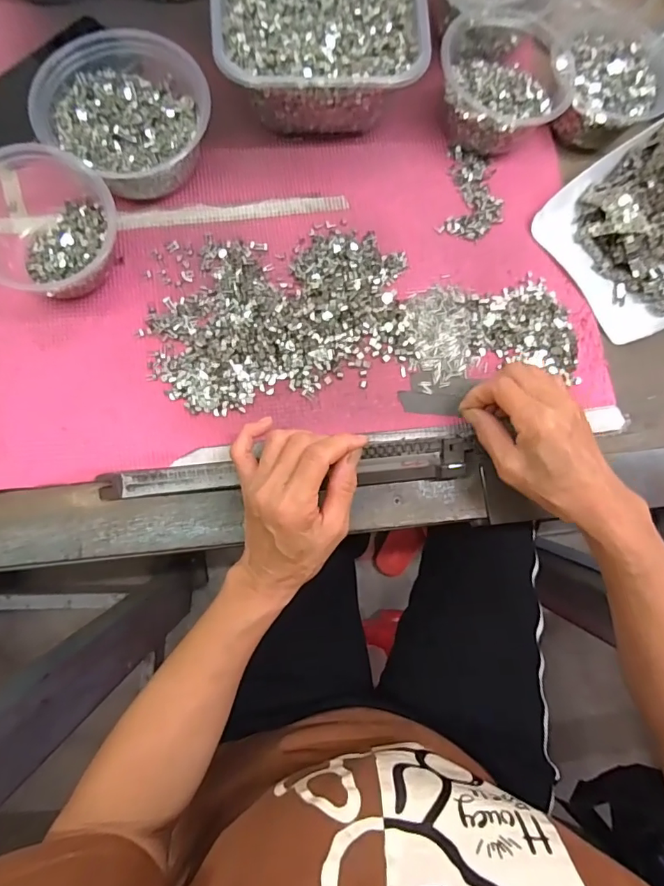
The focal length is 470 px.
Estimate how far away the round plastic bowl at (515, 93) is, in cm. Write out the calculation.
Opposite edges: (501, 16), (501, 155)
Physical span ≈ 12.6 cm
Apparent span = 155 − 16 = 139 px
Depth = focal length × physical span ÷ apparent span = 470 × 12.6 ÷ 139 = 42.6 cm
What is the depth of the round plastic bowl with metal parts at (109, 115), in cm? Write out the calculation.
Opposite edges: (27, 114), (210, 114)
Physical span ≈ 15.5 cm
Apparent span = 210 − 27 = 183 px
Depth = focal length × physical span ÷ apparent span = 470 × 15.5 ÷ 183 = 39.8 cm
